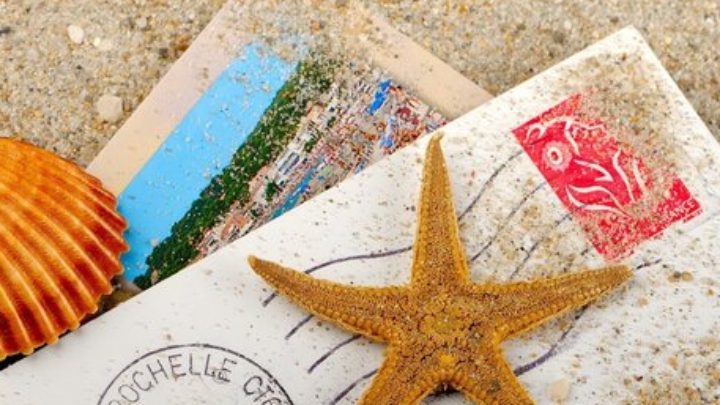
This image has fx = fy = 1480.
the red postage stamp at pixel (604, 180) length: 26 millimetres
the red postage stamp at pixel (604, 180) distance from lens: 221 millimetres
